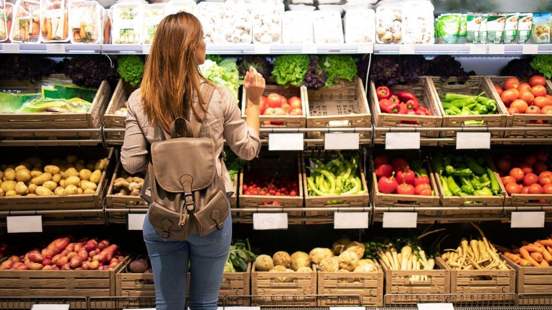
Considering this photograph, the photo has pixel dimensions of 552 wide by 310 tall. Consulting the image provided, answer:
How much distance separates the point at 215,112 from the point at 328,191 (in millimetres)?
1611

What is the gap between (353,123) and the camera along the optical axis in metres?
3.23

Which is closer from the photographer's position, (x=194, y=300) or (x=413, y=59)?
(x=194, y=300)

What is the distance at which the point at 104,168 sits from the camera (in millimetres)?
3455

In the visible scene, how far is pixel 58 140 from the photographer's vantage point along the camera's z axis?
126 inches

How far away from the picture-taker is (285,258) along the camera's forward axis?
3375mm

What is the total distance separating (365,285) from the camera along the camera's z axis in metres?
3.15

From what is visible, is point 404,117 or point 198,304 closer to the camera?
point 198,304

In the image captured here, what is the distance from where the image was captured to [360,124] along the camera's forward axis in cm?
323

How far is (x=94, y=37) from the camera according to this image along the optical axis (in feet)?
10.7

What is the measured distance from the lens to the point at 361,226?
3244 millimetres

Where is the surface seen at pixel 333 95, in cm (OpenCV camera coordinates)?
(45, -46, 369)

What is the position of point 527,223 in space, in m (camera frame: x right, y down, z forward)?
(1.73, 0.47, 3.26)

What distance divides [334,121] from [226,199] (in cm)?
147

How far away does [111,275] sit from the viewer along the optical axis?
3121mm

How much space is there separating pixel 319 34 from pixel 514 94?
1475 mm

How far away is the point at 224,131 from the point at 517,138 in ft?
7.20

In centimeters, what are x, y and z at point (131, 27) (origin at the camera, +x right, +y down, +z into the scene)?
(-101, -89, 330)

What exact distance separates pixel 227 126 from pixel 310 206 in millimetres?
1364

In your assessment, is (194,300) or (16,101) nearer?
(194,300)

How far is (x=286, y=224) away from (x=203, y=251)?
1188mm
